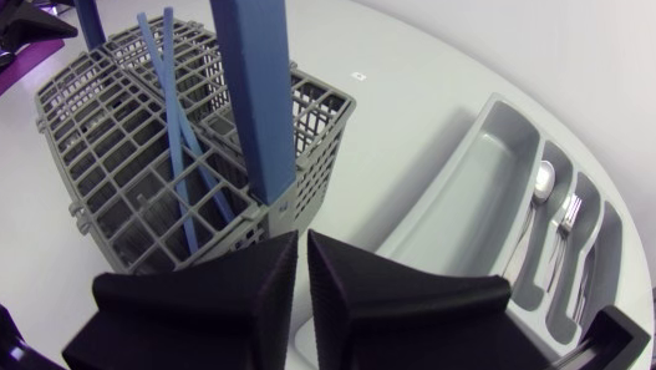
For point <381, 207> versus point <206, 16>, the deeper object is point <206, 16>.
Of the organizer @ <466, 189> and point <323, 30>, the more remote from the camera is point <323, 30>.
Checking the spoon @ <540, 182> against point <316, 34>, the one with less depth is the spoon @ <540, 182>.
From the camera's viewpoint, the farther of point <513, 118> and point <416, 26> is point <416, 26>.
